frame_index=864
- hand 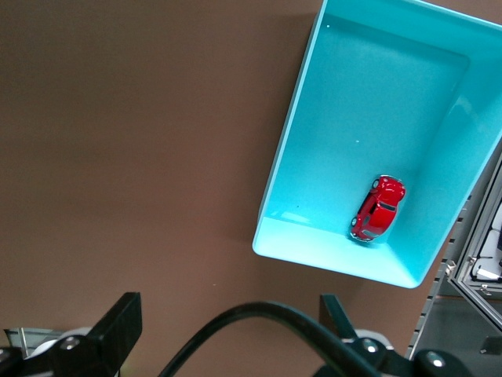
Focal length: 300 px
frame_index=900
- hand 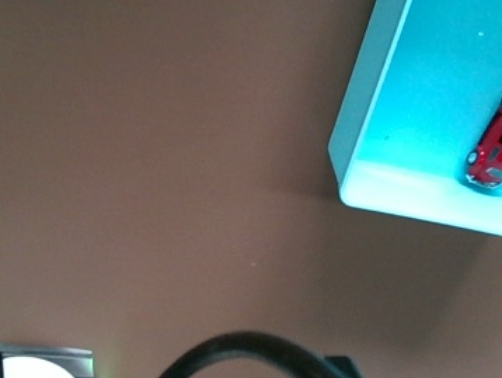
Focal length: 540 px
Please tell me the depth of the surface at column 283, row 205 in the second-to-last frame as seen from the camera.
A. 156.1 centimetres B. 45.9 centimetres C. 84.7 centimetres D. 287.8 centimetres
B. 45.9 centimetres
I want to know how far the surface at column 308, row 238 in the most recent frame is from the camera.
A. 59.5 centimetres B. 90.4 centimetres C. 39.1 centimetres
A. 59.5 centimetres
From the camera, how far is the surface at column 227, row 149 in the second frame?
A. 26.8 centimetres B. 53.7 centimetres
B. 53.7 centimetres
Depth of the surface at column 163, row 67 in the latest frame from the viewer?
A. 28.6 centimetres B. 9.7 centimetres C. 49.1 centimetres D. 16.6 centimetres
C. 49.1 centimetres
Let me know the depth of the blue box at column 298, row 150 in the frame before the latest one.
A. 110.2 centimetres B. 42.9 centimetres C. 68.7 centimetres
B. 42.9 centimetres
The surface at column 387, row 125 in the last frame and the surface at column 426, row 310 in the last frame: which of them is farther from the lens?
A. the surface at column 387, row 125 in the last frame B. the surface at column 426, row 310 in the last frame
B. the surface at column 426, row 310 in the last frame
